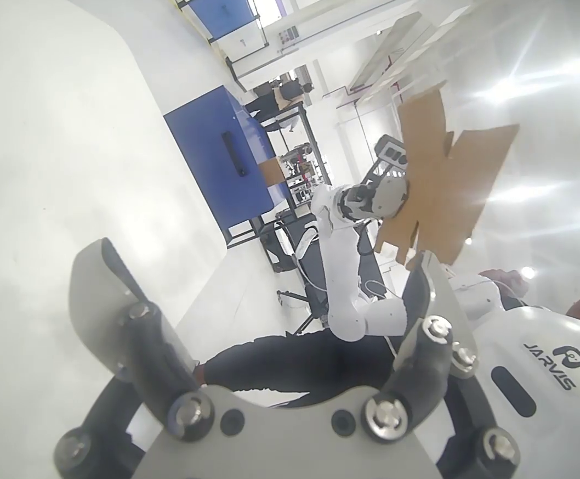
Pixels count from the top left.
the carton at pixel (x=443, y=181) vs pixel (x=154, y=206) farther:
pixel (x=154, y=206)
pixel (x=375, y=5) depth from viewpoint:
484 cm
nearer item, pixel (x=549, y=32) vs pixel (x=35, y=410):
pixel (x=35, y=410)
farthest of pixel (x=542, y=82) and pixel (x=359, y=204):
pixel (x=542, y=82)
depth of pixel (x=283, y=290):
380 cm
